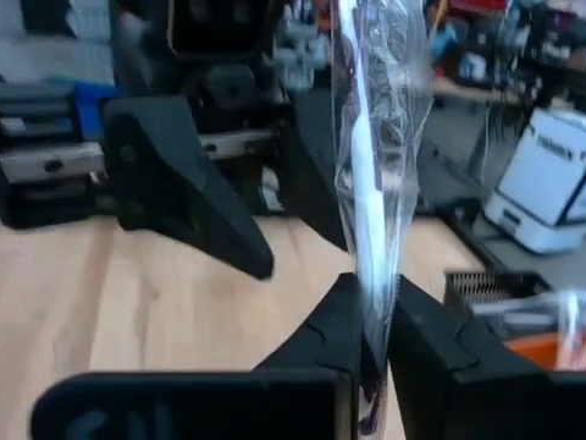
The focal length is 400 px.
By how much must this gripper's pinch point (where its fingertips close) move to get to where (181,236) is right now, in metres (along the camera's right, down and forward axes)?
(-0.064, -0.013, 0.050)

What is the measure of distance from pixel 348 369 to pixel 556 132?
2657 mm

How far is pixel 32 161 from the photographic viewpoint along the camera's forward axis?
0.15 meters

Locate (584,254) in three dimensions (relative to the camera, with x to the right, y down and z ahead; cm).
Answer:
(195.0, 23.3, 244.8)

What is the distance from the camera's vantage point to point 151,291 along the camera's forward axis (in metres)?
0.46

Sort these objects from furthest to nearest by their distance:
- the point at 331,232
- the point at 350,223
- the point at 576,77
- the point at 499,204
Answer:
the point at 499,204 → the point at 576,77 → the point at 331,232 → the point at 350,223

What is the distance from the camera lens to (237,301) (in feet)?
1.52

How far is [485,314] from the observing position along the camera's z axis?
18.40 inches

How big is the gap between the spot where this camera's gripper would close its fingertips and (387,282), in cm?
1.5

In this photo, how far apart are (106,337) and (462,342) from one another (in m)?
0.40

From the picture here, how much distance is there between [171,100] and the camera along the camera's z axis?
0.15 meters

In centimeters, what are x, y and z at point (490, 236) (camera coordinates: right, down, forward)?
(129.0, 10.8, 246.1)

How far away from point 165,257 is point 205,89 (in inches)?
14.42

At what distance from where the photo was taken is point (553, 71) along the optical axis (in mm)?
2180

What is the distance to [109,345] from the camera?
1.285 ft

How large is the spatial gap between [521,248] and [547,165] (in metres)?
0.54

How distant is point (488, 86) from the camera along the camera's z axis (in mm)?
2488

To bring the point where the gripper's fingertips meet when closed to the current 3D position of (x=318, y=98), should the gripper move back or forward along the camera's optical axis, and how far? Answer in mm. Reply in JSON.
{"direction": "forward", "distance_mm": 73}

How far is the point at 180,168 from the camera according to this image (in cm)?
14.2

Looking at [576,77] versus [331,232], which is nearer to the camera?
[331,232]

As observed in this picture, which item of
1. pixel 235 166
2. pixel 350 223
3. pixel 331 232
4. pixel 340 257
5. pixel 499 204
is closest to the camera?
pixel 350 223

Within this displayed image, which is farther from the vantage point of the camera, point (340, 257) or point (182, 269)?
point (340, 257)

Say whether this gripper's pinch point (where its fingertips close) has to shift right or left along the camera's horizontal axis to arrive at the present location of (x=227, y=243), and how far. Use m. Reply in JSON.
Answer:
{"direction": "left", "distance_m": 0.042}

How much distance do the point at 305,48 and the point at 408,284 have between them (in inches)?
84.57

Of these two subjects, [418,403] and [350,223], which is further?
[350,223]

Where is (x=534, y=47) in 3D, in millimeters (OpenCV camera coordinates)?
(1442, -1036, 2218)

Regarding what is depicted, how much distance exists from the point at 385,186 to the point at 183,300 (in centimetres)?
38.8
